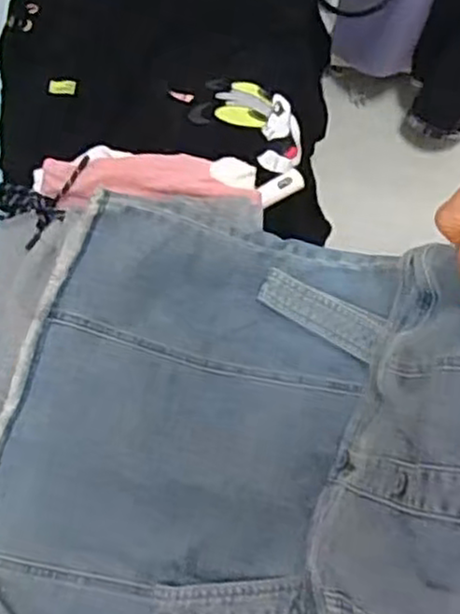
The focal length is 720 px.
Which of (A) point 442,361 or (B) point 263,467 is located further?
(B) point 263,467

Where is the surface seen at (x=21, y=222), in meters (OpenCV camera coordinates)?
(-0.204, -0.084, 0.704)

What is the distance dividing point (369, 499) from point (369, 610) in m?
0.075

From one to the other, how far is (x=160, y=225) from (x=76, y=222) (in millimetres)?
74

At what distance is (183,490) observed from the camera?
2.147 ft

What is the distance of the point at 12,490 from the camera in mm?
631

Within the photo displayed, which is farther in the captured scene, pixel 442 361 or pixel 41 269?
pixel 41 269

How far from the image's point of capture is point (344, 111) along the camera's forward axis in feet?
4.471

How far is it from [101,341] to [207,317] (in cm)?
10.1

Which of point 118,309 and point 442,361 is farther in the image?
point 118,309

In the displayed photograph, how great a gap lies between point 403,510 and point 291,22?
705 millimetres

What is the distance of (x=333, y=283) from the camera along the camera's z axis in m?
0.696

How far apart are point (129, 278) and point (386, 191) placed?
2.727 ft

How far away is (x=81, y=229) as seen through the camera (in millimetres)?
633

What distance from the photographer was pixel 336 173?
4.437ft

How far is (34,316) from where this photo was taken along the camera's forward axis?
2.115 feet

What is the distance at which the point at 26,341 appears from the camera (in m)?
0.643

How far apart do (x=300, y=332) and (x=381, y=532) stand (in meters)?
0.210

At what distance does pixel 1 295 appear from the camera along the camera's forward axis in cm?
69.5

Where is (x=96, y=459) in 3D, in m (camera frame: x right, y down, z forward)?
(-0.113, 0.125, 0.644)

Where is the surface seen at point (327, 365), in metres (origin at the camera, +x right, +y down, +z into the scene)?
(0.088, 0.049, 0.672)
